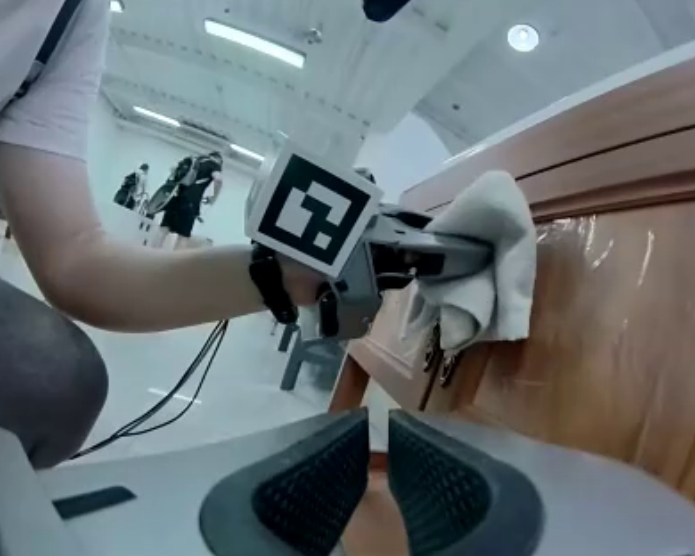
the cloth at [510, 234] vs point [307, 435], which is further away The cloth at [510, 234].
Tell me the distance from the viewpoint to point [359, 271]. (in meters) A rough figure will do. Around 0.19 meters.
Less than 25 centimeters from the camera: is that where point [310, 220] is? Yes.
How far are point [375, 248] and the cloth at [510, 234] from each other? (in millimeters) Around 112 millimeters.
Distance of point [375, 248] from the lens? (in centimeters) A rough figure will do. Around 19 centimeters.
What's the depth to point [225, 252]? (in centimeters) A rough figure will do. Around 21 centimeters.
